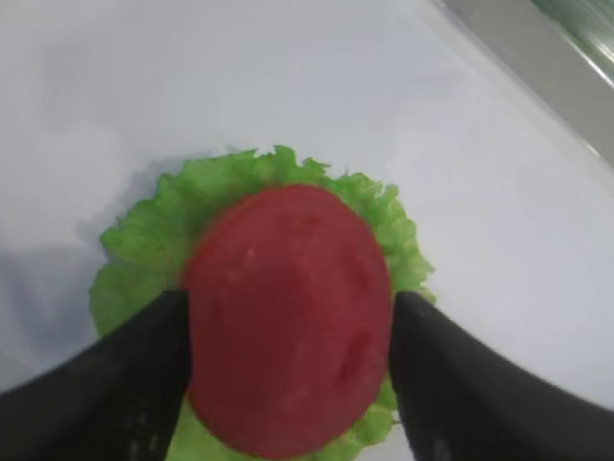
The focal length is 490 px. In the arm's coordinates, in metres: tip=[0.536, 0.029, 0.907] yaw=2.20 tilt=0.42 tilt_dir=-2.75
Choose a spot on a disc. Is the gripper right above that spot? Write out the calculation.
Disc: pixel (285, 322)
Going straight down, the gripper lands at: (291, 326)
Error right in the image ≈ -0.002 m
Error up in the image ≈ 0.001 m
Image right, in the arm's axes = (cos(yaw), sin(yaw)) = (cos(2.20), sin(2.20)) = (-0.589, 0.808)
Image up, in the arm's axes = (-sin(yaw), cos(yaw)) = (-0.808, -0.589)
Move = error right * image right + error up * image up = -0.002 * (-0.589, 0.808) + 0.001 * (-0.808, -0.589) = (0.000, -0.002) m
Target = tip + move = (0.536, 0.029) + (0.000, -0.002) = (0.536, 0.027) m
Length of the move = sqrt(0.000^2 + (-0.002)^2) = 0.002 m
Lined up (within 0.02 m)? 0.002 < 0.02, so yes
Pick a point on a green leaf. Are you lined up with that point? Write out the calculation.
Green leaf: pixel (135, 262)
Going straight down, the gripper lands at: (291, 326)
Error right in the image ≈ -0.048 m
Error up in the image ≈ 0.014 m
Image right, in the arm's axes = (cos(yaw), sin(yaw)) = (cos(2.20), sin(2.20)) = (-0.589, 0.808)
Image up, in the arm's axes = (-sin(yaw), cos(yaw)) = (-0.808, -0.589)
Move = error right * image right + error up * image up = -0.048 * (-0.589, 0.808) + 0.014 * (-0.808, -0.589) = (0.017, -0.047) m
Target = tip + move = (0.536, 0.029) + (0.017, -0.047) = (0.553, -0.018) m
Length of the move = sqrt(0.017^2 + (-0.047)^2) = 0.050 m
Lined up (within 0.02 m)? 0.050 >= 0.02, so no
